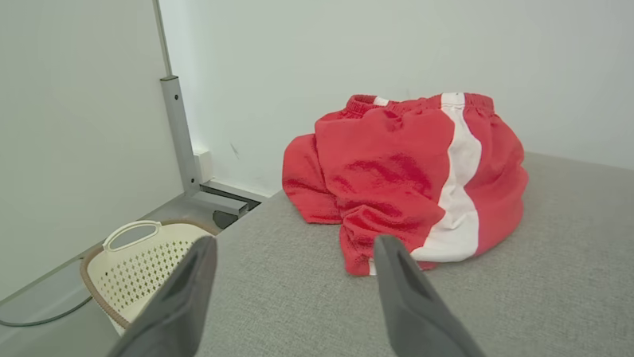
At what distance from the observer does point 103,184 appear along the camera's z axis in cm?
78.6

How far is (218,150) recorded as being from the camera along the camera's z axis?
1048 mm

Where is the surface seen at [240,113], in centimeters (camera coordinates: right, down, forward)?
(-18.9, -15.7, 97.0)

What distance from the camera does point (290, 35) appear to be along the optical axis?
842 mm

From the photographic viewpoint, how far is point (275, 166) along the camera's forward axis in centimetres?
96.7

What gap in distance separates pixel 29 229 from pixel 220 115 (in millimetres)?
509

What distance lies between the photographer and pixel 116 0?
0.774 m

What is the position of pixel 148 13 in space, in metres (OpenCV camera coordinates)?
(-0.357, -0.347, 0.845)

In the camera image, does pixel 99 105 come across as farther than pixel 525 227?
Yes

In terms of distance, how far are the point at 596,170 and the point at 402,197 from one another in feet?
0.893

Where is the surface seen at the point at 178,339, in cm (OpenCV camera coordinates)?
(-2.9, 3.3, 7.4)

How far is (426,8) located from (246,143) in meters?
0.502

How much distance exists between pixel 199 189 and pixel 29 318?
498 millimetres

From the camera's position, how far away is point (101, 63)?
29.91 inches

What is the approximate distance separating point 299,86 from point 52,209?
55.7 centimetres

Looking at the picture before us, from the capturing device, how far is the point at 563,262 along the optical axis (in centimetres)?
30.0

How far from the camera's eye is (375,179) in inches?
13.95

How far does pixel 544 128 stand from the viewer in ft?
2.223

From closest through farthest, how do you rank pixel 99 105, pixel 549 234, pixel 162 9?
1. pixel 549 234
2. pixel 99 105
3. pixel 162 9

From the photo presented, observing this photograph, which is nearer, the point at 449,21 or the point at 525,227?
the point at 525,227

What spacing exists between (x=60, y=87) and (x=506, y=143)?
2.390 feet

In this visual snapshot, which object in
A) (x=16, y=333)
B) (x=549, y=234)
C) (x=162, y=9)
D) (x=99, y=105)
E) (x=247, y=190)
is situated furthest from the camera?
(x=247, y=190)

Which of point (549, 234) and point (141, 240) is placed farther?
point (141, 240)
